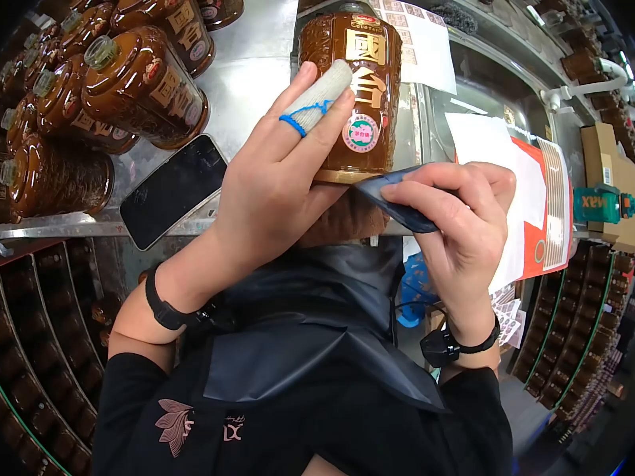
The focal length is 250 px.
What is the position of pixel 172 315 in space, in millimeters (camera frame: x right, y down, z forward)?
(-147, 78, 209)

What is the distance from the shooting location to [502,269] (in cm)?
33.8

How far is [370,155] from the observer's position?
18.6cm

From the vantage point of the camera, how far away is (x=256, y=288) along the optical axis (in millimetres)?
320

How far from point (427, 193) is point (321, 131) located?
7.6cm

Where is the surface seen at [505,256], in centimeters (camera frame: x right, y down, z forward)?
(33.0, 3.1, 33.7)

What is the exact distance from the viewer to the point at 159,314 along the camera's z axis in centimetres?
20.7

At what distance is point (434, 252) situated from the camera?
162 mm

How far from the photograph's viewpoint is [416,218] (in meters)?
0.144

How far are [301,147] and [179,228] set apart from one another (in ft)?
0.656

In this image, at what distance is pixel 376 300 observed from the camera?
1.206 feet

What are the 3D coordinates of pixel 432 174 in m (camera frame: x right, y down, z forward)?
(0.075, -0.041, 0.143)

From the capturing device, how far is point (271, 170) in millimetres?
141

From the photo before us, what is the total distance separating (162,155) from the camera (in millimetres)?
251
